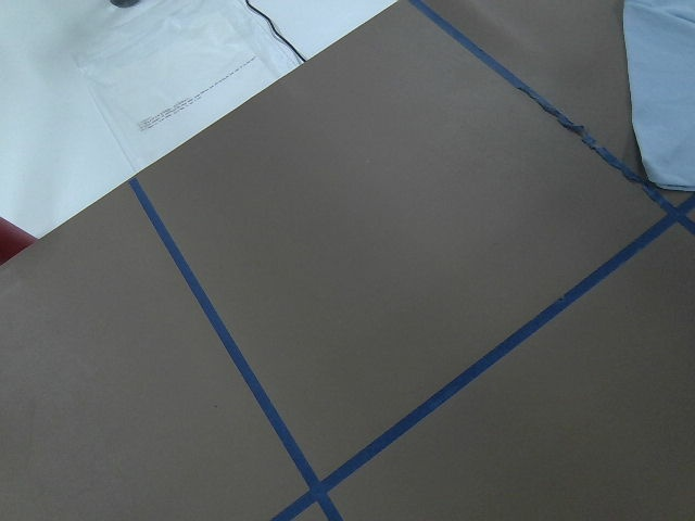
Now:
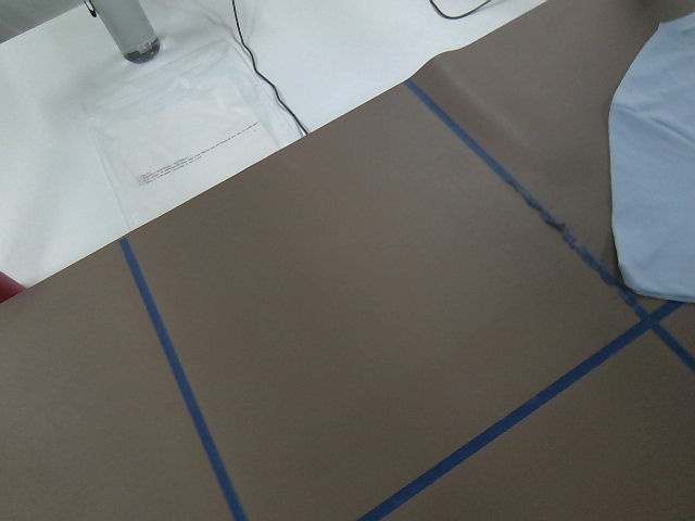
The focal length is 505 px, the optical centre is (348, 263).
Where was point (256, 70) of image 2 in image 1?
[249, 3]
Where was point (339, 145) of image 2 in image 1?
[344, 67]
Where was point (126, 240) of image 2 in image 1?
[135, 180]
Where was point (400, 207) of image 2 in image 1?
[412, 124]
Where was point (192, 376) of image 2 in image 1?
[218, 305]
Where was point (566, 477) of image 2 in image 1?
[598, 370]
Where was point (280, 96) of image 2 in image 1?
[276, 27]
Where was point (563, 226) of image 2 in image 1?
[581, 129]
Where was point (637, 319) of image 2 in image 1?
[664, 213]
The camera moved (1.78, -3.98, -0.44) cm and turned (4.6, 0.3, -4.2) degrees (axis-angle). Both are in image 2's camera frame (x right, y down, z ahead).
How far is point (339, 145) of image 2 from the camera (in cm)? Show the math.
Same point in image 1: (344, 67)
Lens distortion: small
With the camera's turn undone = (344, 67) rotated by (-4.6, -0.3, 4.2) degrees = (354, 112)
Disparity in y = 112 - 145 = -33 px
Pixels from centre = 112 - 263 = -151 px
Depth = (focal length × move down - pixels from centre × move ahead) / disparity = (505 × (-3.98) - (-151) × (-0.44)) / (-33) = (-2009.9 - 66.44) / (-33) = -2076.34 / (-33) = 62.9 cm
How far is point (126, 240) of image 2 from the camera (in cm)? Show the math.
Same point in image 1: (135, 180)
Lens distortion: small
With the camera's turn undone = (135, 180) rotated by (-4.6, -0.3, 4.2) degrees = (139, 206)
Disparity in y = 206 - 240 = -34 px
Pixels from centre = 206 - 263 = -57 px
Depth = (focal length × move down - pixels from centre × move ahead) / disparity = (505 × (-3.98) - (-57) × (-0.44)) / (-34) = (-2009.9 - 25.08) / (-34) = -2034.98 / (-34) = 59.9 cm
